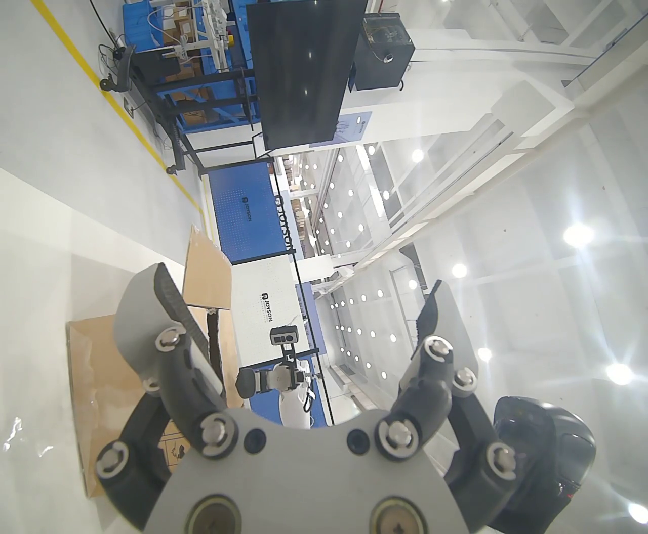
### Estimate the camera's range to point column 301, row 129.
2.52 meters.

### Q: distance between point column 202, row 141 and point column 479, row 75?
They're about 3.74 meters apart.

### How far away does point column 202, row 141 sit from the point where this was shot?
It's roughly 2.96 meters from the lens.

### Tell me which of point column 479, row 75 and point column 140, row 81 is more distant from the lens.
Point column 479, row 75.

### Which is closer to where the photo was taken from, point column 389, row 245 or point column 496, row 254?
It looks like point column 496, row 254 is nearer.

